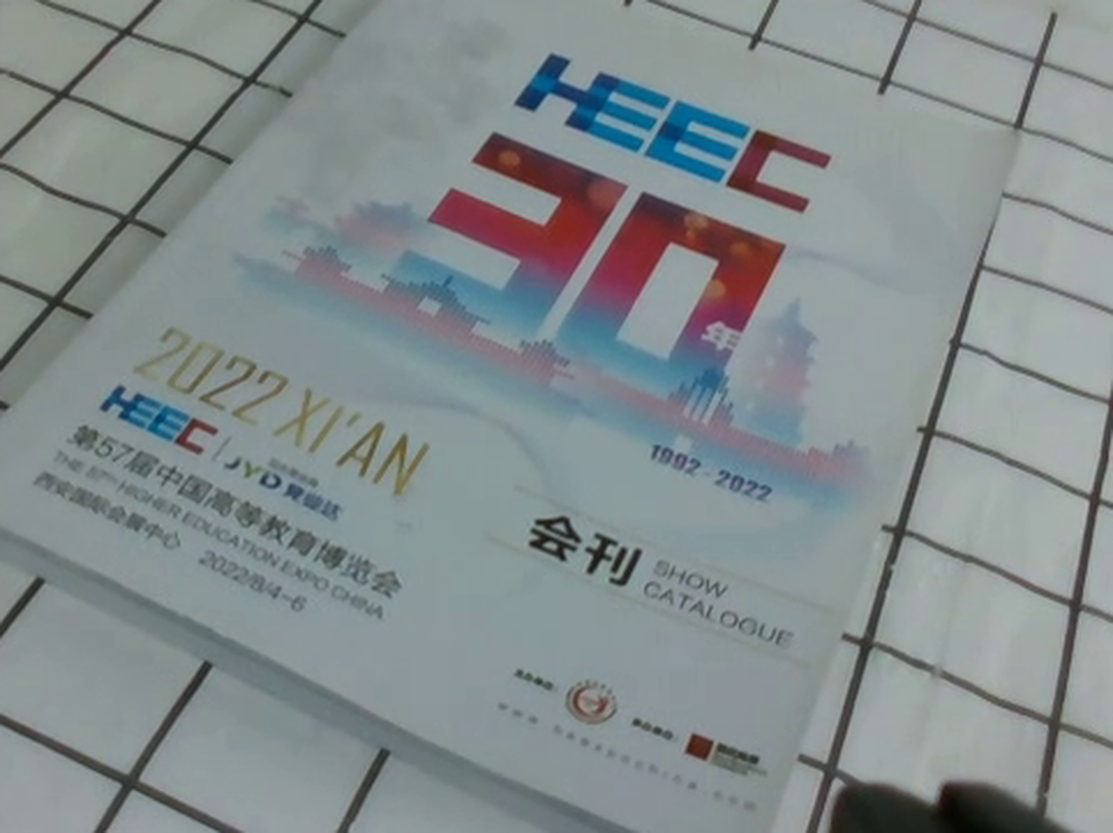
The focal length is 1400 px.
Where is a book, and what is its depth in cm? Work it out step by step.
Location: (488, 388)
Edge pixels: (206, 195), (877, 530)
Apparent span = sqrt((877 - 206)^2 + (530 - 195)^2) = 750 px
True span ≈ 21.8 cm
Depth = focal length * true span / apparent span = 1400 * 21.8 / 750 = 40.7 cm
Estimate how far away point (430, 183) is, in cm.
44.2
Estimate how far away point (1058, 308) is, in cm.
45.1
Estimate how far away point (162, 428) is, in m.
0.373
